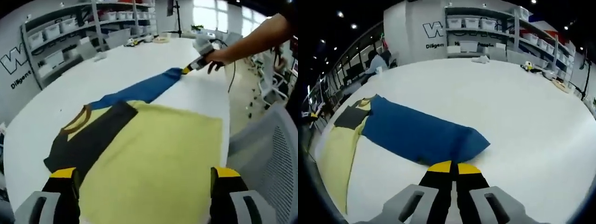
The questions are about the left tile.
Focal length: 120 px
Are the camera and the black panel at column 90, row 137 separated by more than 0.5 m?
no
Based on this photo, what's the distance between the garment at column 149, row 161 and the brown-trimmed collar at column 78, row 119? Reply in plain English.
Roughly 0.27 m.
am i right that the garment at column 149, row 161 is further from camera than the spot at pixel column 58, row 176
yes
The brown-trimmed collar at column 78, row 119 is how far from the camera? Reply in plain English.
Approximately 0.34 m.
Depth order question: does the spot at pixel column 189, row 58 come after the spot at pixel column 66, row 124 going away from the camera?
yes
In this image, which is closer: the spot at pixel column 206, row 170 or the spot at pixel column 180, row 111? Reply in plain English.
The nearer one is the spot at pixel column 206, row 170.
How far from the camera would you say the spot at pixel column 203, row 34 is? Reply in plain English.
Roughly 2.73 m.
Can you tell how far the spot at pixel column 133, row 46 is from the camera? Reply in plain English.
The spot at pixel column 133, row 46 sits about 1.14 m away.
